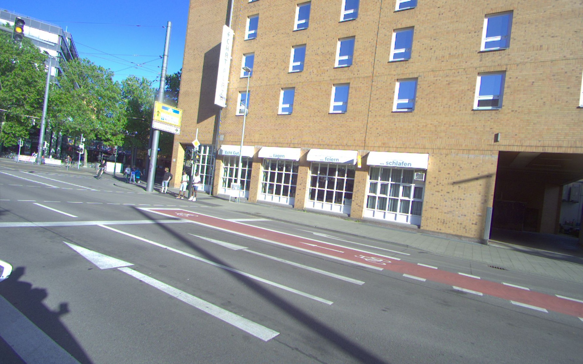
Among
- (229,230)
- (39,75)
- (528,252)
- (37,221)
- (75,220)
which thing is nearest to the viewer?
(37,221)

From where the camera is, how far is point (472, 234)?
14.4m

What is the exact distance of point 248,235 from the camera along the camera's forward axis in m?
9.16

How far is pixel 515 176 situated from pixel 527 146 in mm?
12064

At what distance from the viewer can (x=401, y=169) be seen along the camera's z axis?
646 inches

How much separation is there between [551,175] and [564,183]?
17.6 feet

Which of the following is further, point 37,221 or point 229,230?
point 229,230

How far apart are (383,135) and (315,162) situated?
4.53 m

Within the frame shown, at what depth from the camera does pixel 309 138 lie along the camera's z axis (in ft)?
63.1

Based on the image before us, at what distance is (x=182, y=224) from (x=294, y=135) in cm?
1167

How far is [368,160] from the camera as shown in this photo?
16.8m

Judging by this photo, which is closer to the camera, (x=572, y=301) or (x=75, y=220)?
(x=572, y=301)

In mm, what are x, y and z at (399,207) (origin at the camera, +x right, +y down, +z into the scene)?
(5832, 923, 16401)

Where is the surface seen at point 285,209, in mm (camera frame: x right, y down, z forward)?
(-462, 1209, 19399)

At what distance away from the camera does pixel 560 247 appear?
15500 mm

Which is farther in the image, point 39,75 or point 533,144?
point 39,75

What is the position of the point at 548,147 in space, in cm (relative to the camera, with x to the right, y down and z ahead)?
(1119, -181, 1310)

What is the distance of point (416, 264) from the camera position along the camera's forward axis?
8398 mm

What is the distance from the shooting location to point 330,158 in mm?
17991

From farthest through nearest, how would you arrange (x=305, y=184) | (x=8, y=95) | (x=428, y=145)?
(x=8, y=95), (x=305, y=184), (x=428, y=145)

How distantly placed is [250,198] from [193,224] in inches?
454

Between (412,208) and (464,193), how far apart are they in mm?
2610

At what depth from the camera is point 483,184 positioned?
1426cm
